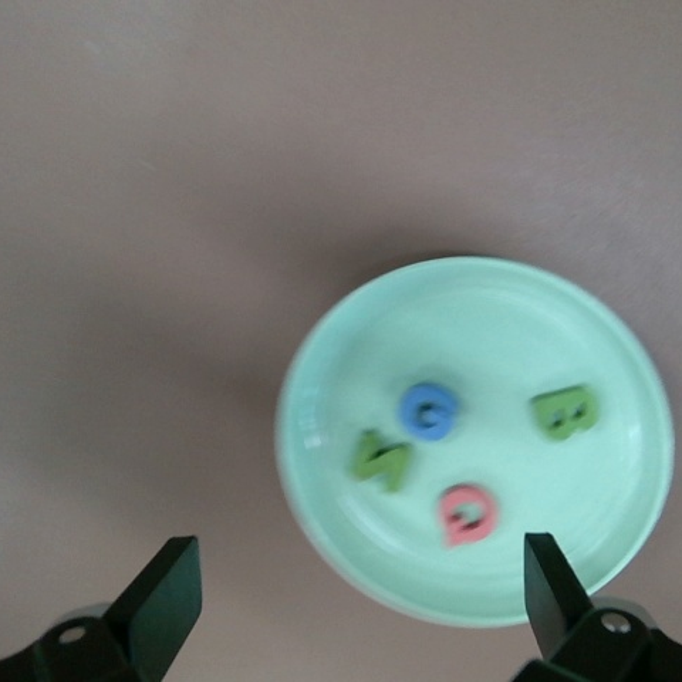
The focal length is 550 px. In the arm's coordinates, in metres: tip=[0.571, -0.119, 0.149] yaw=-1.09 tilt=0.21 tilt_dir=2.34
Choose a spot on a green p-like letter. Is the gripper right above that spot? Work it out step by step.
Green p-like letter: pixel (567, 411)
Going straight down, the gripper lands at: (427, 408)
Gap right in the picture: about 0.073 m
Gap up in the picture: about 0.002 m
Picture right, in the arm's axes = (cos(yaw), sin(yaw)) = (cos(-1.09), sin(-1.09)) = (0.462, -0.887)
Picture up, in the arm's axes = (-sin(yaw), cos(yaw)) = (0.887, 0.462)
Move = gap right * picture right + gap up * picture up = 0.073 * (0.462, -0.887) + 0.002 * (0.887, 0.462) = (0.035, -0.064) m
New position = tip + move = (0.571, -0.119) + (0.035, -0.064) = (0.606, -0.183) m
Distance to move = sqrt(0.035^2 + (-0.064)^2) = 0.073 m
Lined up (within 0.02 m)? 0.073 >= 0.02, so no
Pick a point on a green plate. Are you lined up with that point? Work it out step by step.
Green plate: pixel (503, 334)
Going straight down, the gripper lands at: (427, 408)
Gap right in the picture: about 0.041 m
Gap up in the picture: about 0.041 m
Picture right, in the arm's axes = (cos(yaw), sin(yaw)) = (cos(-1.09), sin(-1.09)) = (0.462, -0.887)
Picture up, in the arm's axes = (-sin(yaw), cos(yaw)) = (0.887, 0.462)
Move = gap right * picture right + gap up * picture up = 0.041 * (0.462, -0.887) + 0.041 * (0.887, 0.462) = (0.055, -0.017) m
New position = tip + move = (0.571, -0.119) + (0.055, -0.017) = (0.626, -0.136) m
Distance to move = sqrt(0.055^2 + (-0.017)^2) = 0.058 m
Lined up (within 0.02 m)? 0.058 >= 0.02, so no
